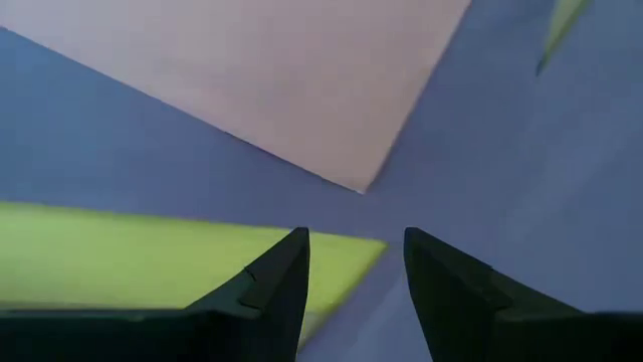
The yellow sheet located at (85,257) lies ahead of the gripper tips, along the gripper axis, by 55 mm.
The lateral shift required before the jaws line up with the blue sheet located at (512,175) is 93 mm right.
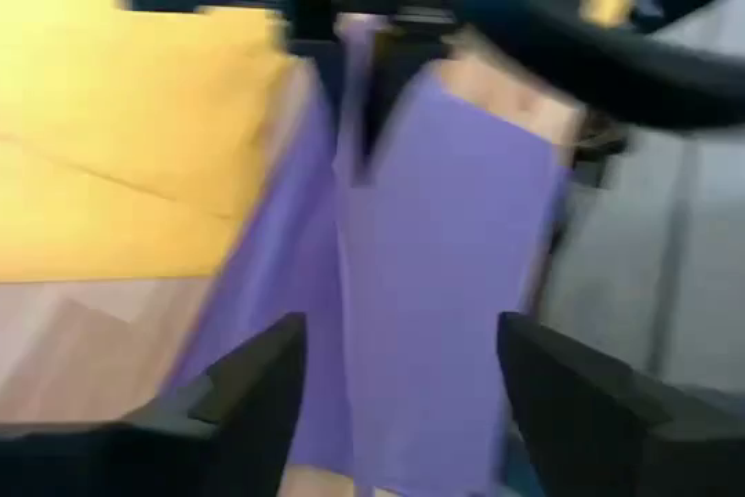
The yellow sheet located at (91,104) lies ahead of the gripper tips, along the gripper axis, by 180 mm.
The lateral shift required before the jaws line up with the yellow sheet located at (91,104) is 168 mm left.
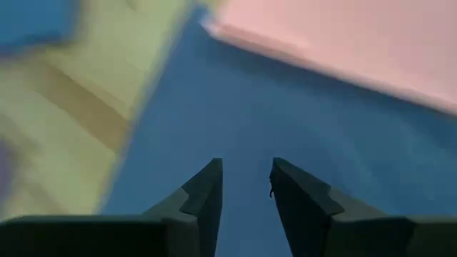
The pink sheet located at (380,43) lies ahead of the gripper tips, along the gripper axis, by 30 mm.
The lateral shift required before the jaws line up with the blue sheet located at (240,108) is 4 mm left.
